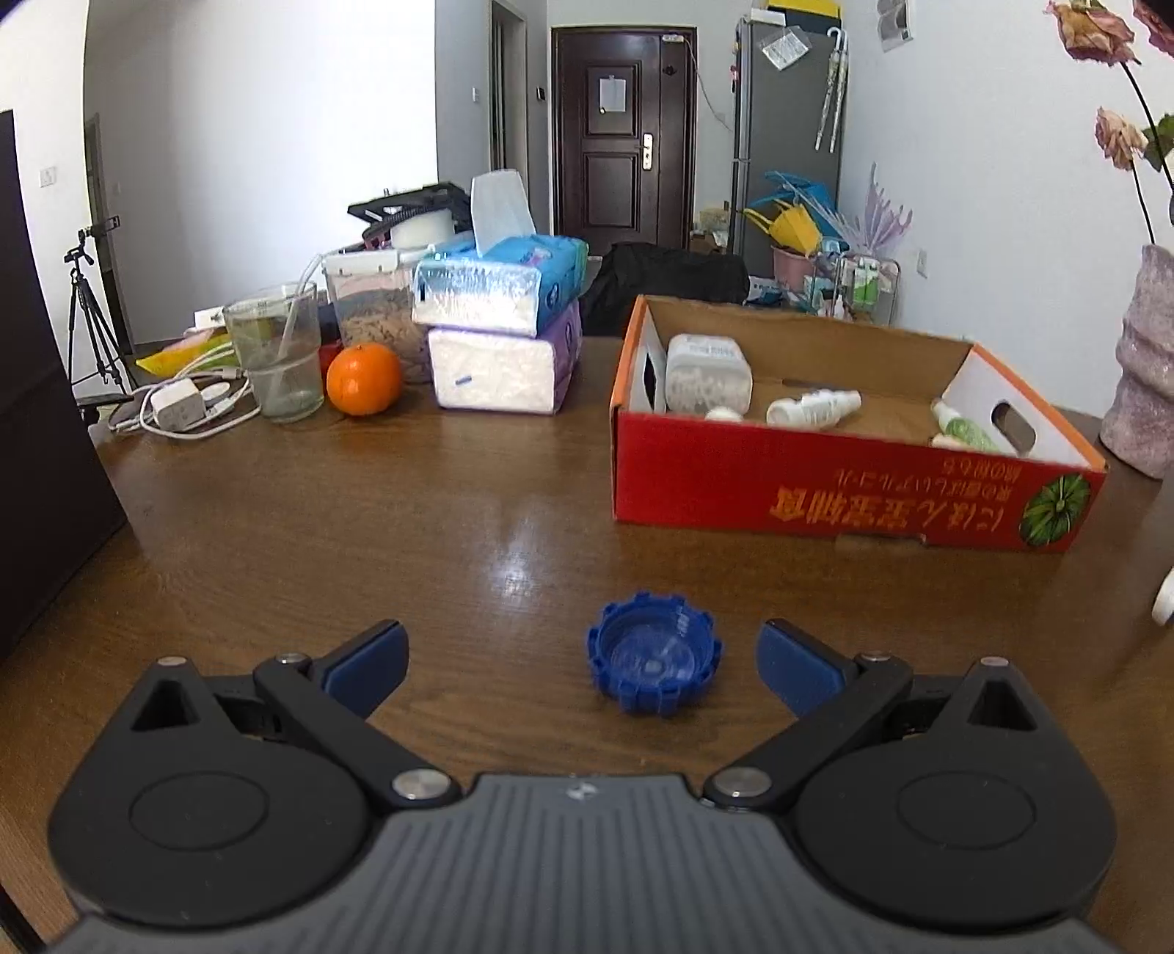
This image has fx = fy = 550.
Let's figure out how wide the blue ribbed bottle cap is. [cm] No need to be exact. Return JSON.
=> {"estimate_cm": 5}
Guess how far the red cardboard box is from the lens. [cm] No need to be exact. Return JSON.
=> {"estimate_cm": 28}
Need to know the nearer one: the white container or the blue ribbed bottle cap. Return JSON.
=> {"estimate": "blue ribbed bottle cap"}
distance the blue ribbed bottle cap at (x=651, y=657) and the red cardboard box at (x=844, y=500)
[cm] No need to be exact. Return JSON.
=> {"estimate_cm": 14}
